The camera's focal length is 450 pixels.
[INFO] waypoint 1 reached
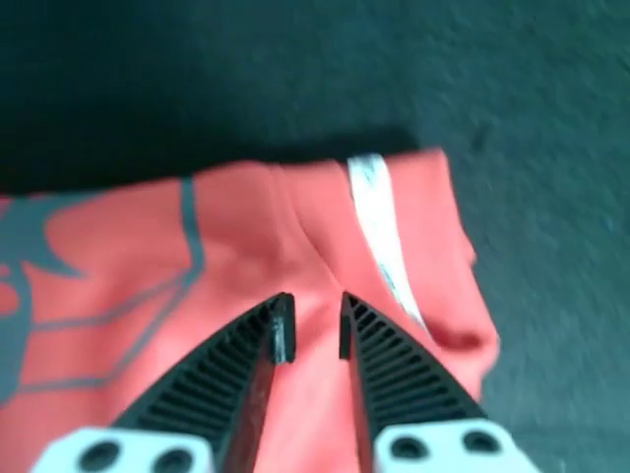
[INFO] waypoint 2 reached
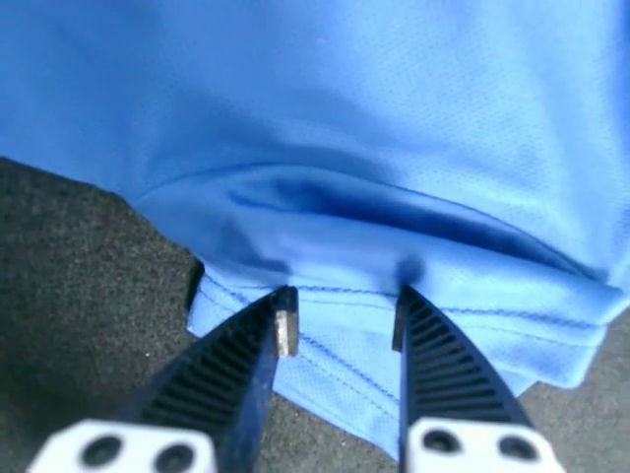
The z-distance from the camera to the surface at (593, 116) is 128 mm.
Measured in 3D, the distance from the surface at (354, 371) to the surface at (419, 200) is 61 mm.
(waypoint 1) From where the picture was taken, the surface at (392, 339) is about 105 mm away.
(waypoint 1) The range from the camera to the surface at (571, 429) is 174 mm.
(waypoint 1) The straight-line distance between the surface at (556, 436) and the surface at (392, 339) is 117 mm.
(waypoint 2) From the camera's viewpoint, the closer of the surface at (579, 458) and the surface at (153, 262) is the surface at (153, 262).
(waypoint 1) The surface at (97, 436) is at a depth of 75 mm.
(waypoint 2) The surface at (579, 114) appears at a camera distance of 128 mm.
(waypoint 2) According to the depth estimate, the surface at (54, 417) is 168 mm from the camera.
